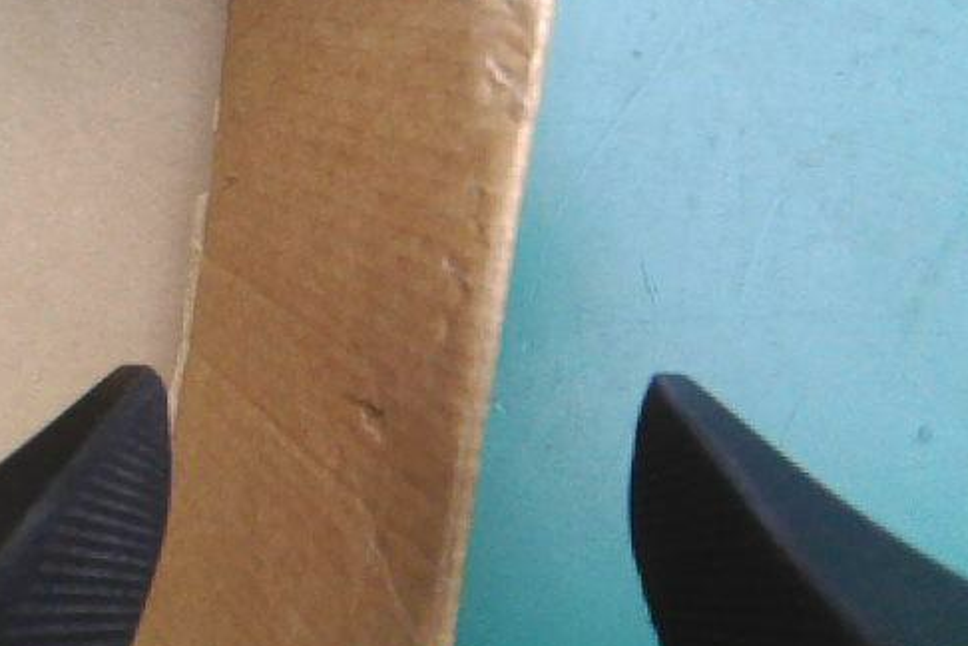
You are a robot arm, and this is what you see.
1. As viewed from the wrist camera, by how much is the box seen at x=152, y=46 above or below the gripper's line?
up: 20 mm
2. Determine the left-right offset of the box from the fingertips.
left: 59 mm
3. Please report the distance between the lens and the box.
236 mm
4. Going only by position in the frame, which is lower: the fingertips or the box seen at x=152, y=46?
the fingertips
